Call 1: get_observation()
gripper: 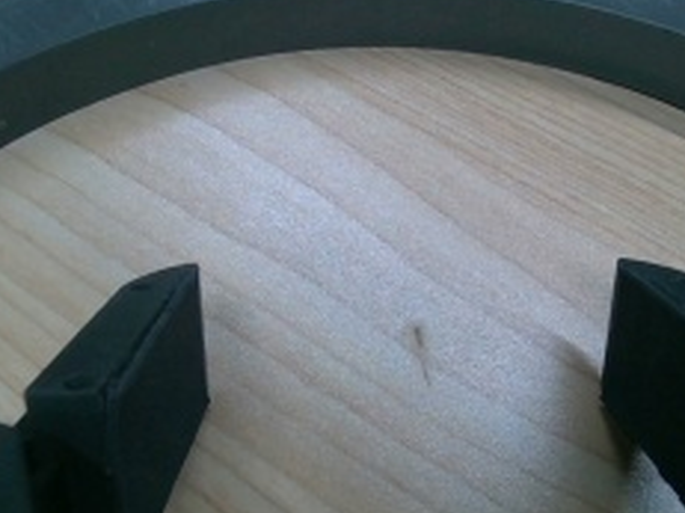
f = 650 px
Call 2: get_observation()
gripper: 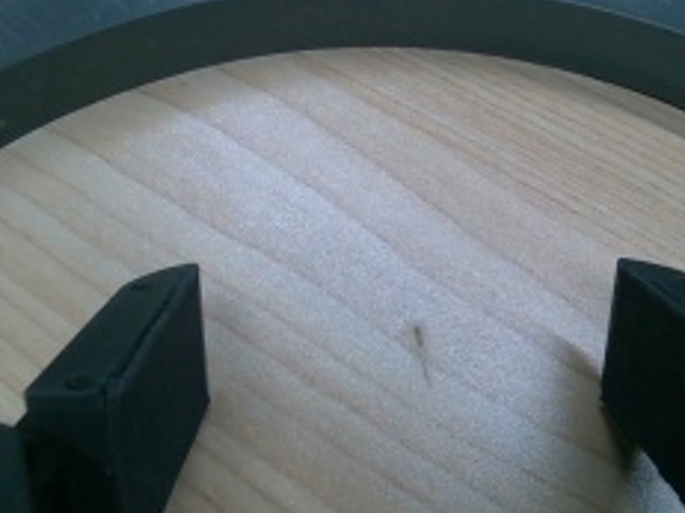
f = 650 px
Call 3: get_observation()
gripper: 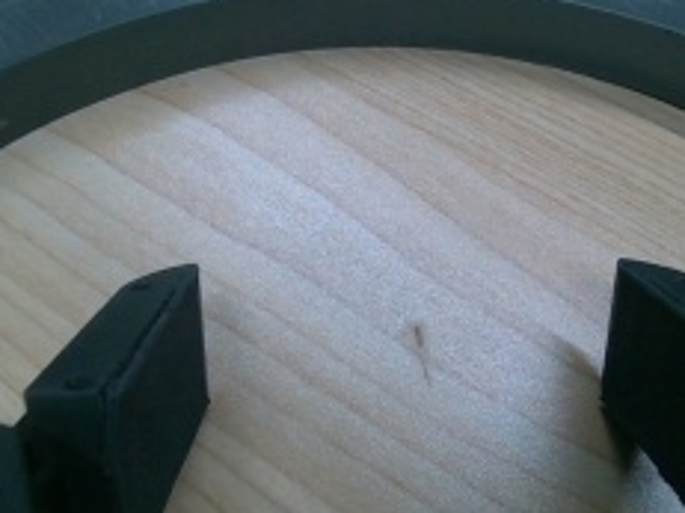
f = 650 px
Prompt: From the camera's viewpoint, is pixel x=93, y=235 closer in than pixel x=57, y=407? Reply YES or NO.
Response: NO

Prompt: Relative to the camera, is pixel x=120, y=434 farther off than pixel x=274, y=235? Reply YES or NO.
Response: NO

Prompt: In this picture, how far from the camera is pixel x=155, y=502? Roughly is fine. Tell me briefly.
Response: 0.07 m, roughly.

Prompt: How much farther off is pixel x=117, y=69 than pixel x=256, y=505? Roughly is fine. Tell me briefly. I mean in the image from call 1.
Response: Pixel x=117, y=69 is farther by 0.04 m.

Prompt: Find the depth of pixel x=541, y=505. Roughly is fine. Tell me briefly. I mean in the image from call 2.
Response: 0.10 m.

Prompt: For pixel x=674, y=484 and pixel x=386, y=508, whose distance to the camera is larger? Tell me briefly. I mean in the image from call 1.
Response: Pixel x=386, y=508, it's more distant.

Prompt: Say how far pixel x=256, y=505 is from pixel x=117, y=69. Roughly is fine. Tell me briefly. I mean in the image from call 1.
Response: I'd say 0.09 m.

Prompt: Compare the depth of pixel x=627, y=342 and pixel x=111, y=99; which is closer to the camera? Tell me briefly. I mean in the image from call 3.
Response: Pixel x=627, y=342 is closer.

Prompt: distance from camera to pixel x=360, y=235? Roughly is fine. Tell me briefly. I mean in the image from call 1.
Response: Its depth is about 0.12 m.

